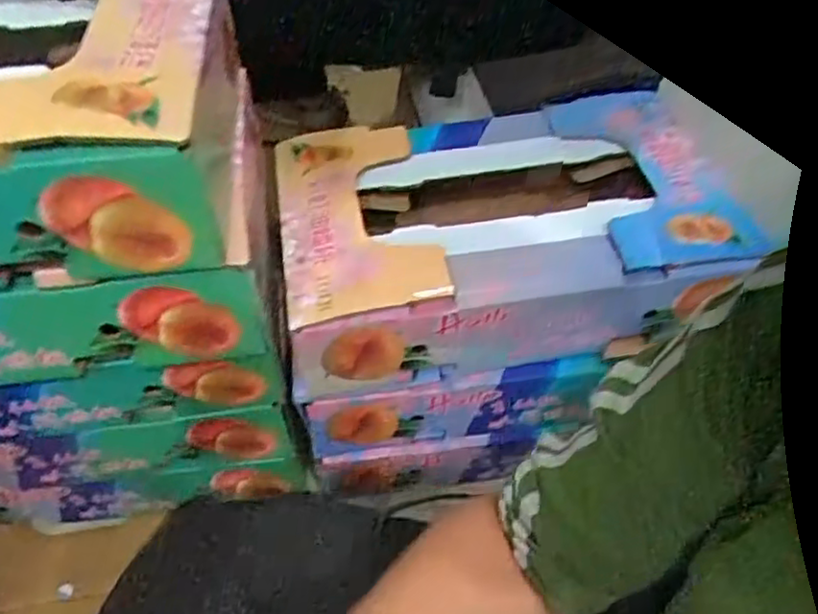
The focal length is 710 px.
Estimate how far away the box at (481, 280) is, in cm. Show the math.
Edge pixels: (284, 274), (798, 184)
Physical size ≈ 48.9 cm
Apparent size = √((798 - 284)² + (274 - 184)²) = 522 px
Depth = focal length × physical size / apparent size = 710 × 48.9 / 522 = 66.5 cm
